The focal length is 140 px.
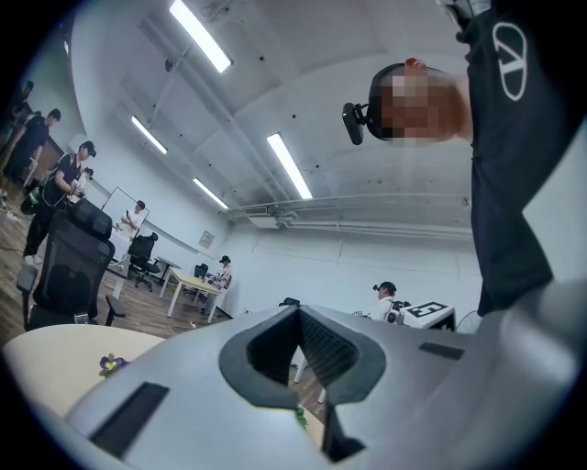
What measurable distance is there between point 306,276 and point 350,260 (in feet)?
3.585

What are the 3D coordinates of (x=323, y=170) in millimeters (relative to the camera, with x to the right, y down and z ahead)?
(630, -1469, 2862)

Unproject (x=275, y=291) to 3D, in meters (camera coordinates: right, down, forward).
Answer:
(-0.482, 1.382, 3.289)

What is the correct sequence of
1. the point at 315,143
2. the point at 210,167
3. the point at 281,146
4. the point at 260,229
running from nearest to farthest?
the point at 281,146
the point at 315,143
the point at 210,167
the point at 260,229

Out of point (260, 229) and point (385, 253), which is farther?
point (260, 229)

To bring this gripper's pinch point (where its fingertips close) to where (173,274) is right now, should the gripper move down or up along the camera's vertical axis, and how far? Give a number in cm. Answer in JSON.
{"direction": "down", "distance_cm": 72.5}

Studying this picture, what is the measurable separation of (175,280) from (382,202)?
20.459 ft

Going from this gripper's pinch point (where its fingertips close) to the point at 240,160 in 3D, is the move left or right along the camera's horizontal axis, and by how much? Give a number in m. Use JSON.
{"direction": "left", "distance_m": 1.329}

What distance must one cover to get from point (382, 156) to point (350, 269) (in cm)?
241.3

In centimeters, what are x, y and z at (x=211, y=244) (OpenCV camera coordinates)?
(-316.5, 31.9, 476.0)

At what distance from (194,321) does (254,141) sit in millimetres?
3957

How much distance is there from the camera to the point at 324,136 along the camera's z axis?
2.201 metres

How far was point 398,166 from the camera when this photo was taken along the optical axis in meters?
2.200

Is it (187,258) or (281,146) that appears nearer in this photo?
(281,146)

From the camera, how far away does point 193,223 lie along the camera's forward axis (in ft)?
13.656

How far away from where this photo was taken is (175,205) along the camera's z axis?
355.5cm

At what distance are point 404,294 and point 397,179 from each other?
2.377 m

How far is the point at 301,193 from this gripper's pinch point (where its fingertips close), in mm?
2463

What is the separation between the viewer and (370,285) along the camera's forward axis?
8.359 ft

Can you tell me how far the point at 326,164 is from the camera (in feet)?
8.902

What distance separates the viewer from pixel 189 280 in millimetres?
2254

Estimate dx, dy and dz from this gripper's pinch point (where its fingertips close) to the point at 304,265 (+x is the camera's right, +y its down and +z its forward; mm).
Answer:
(239, 677, 3240)

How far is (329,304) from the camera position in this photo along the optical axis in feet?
8.819

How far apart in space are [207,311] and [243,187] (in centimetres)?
353.2

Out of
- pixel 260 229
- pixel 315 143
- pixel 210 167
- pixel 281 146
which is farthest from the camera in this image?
pixel 260 229

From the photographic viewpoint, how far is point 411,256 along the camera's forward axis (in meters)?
2.419

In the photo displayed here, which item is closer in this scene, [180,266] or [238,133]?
[238,133]
